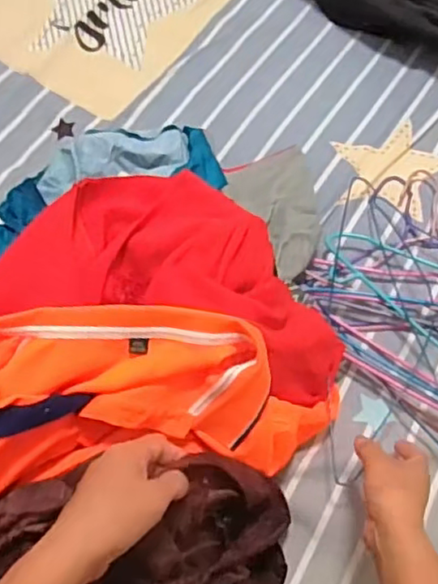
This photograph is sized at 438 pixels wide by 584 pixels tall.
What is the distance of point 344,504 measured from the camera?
0.64m

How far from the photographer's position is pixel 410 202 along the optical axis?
0.79m

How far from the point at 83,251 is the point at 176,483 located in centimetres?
24.0

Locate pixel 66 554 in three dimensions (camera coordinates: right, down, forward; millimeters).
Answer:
(-93, 163, 409)

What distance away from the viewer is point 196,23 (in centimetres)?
94.9

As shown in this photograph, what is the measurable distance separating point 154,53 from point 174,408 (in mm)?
571

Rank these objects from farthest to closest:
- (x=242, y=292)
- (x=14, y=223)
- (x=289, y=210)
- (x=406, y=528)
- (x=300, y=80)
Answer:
(x=300, y=80)
(x=289, y=210)
(x=14, y=223)
(x=242, y=292)
(x=406, y=528)

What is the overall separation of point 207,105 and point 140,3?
0.724ft

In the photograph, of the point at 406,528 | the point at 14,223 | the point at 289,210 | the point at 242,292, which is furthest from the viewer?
the point at 289,210

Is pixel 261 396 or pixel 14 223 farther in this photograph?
pixel 14 223

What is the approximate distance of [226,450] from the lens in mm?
591

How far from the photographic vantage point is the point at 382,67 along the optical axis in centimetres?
89.0

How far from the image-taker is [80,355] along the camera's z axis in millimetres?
552

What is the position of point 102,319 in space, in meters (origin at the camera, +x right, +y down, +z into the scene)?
(-0.097, 0.023, 0.552)

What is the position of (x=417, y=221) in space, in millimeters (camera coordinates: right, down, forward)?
(253, -91, 779)

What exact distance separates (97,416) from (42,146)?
1.501ft

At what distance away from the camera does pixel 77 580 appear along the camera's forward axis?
1.331 ft

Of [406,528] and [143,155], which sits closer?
[406,528]

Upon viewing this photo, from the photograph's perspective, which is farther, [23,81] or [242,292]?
[23,81]

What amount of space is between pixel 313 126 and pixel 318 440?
427 mm

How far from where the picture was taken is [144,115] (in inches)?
34.85

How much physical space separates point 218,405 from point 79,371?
12.3 centimetres

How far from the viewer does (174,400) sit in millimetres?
577
